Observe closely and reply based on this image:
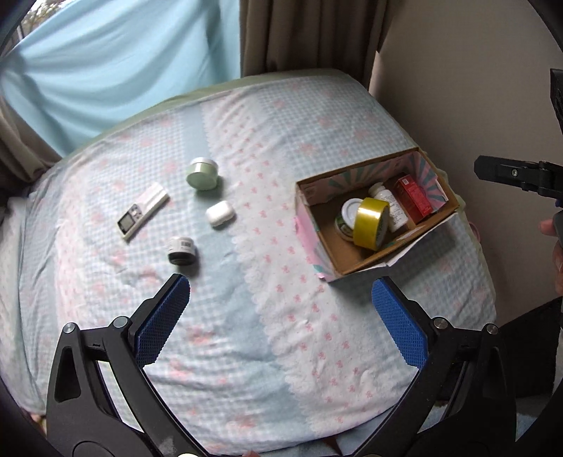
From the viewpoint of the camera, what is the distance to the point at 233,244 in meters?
0.424

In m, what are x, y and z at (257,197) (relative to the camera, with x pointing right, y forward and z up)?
(-0.053, 0.468, 0.038)

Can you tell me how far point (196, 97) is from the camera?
618 millimetres

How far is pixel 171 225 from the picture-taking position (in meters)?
0.438

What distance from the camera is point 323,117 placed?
0.576 metres

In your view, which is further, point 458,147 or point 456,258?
point 458,147

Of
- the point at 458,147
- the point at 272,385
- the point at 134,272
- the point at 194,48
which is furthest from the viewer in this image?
the point at 194,48

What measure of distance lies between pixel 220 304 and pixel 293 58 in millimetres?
885

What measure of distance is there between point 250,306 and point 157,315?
0.320m

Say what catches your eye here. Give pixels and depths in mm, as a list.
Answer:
- white earbud case (220, 213): 434 mm
- red carton (413, 197): 418 mm
- white remote (143, 211): 432 mm
- cardboard box (318, 243): 335 mm
- small black-and-white jar (182, 250): 368 mm
- white-lidded jar (348, 211): 390 mm

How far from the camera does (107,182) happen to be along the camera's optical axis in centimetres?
48.3

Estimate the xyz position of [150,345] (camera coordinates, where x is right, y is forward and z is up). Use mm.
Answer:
(-54, 65, -54)

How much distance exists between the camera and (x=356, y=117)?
585 millimetres

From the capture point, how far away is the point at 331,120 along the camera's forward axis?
572 millimetres

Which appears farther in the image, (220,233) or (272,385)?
(220,233)

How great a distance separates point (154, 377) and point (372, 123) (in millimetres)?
854

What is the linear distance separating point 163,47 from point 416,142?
1121mm

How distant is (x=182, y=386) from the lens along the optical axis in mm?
282
